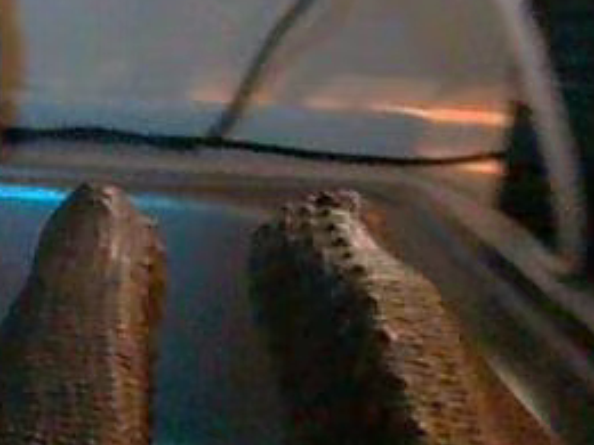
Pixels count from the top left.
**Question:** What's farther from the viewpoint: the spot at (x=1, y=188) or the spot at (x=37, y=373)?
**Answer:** The spot at (x=1, y=188).

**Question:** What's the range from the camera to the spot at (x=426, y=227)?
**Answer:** ~47 cm.

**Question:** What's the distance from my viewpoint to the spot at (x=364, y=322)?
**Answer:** ~8 cm.

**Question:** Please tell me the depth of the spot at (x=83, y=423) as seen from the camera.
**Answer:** ~6 cm.

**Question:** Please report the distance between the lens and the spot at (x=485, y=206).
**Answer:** ~50 cm.

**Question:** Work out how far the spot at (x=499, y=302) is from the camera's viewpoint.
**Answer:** ~39 cm.

